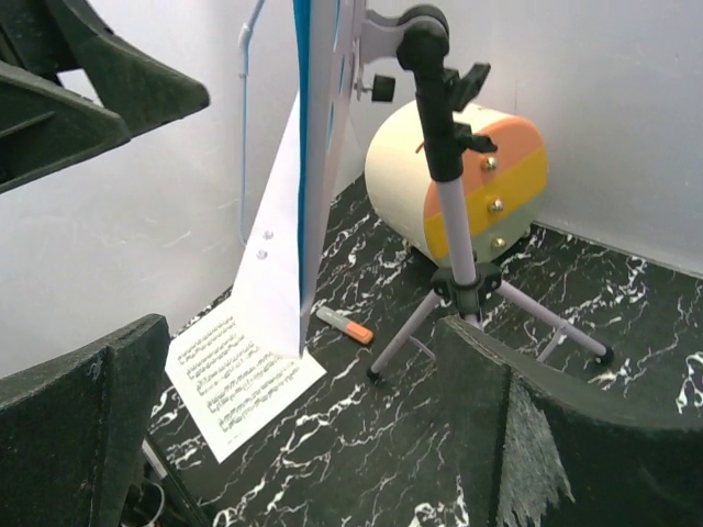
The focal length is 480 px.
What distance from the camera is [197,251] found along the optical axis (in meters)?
0.91

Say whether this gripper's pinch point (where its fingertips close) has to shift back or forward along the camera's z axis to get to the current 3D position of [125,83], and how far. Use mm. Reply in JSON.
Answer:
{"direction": "forward", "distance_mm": 139}

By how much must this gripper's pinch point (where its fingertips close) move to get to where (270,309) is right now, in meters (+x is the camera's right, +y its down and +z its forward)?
(-0.018, 0.000, 0.053)

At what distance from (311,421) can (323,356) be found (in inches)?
4.42

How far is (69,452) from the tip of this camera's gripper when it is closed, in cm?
7.4

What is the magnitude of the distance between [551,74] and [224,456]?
0.73 metres

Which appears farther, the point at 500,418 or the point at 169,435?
the point at 169,435

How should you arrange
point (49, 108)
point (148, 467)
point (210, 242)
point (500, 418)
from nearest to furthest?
point (500, 418) → point (49, 108) → point (148, 467) → point (210, 242)

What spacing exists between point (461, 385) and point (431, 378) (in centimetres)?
59.6

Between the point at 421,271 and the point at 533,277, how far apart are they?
18.3cm

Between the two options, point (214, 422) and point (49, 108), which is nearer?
point (49, 108)

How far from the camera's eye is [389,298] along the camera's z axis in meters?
0.82

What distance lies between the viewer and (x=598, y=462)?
0.06 metres

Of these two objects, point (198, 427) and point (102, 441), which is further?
point (198, 427)

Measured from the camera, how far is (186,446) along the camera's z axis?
0.73 metres

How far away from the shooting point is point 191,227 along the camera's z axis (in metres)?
0.89

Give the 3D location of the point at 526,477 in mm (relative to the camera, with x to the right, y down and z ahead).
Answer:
(31, 38, 85)

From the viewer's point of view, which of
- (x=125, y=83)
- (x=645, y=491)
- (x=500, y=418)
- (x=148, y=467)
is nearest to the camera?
(x=645, y=491)

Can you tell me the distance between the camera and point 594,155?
28.29 inches

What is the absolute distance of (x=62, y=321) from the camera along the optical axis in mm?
776

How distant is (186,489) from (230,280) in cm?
43.0

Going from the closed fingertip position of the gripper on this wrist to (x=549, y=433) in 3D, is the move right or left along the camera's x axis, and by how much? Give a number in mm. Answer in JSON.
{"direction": "right", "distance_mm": 48}

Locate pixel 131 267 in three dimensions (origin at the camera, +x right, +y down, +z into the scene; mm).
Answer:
(-396, 7, 830)

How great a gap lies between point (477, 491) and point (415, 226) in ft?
1.99

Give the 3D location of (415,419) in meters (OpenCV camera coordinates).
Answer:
(0.087, 0.215, 0.657)

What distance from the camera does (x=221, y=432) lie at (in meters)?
0.73

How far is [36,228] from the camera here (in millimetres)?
703
